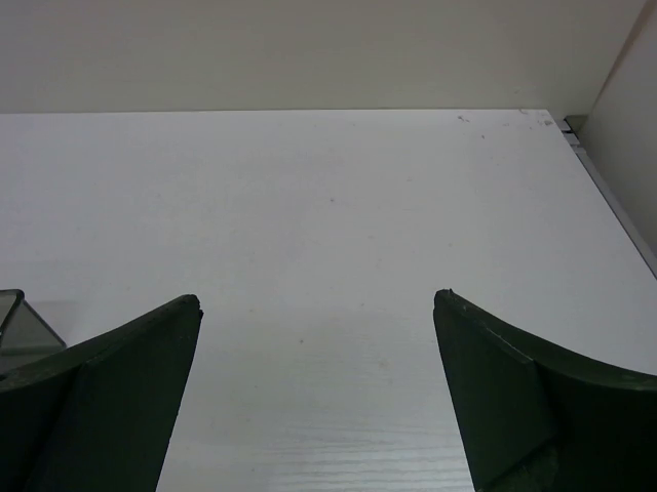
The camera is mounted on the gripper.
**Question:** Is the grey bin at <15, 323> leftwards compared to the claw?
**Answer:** yes

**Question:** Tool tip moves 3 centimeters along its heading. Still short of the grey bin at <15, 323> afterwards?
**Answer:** yes

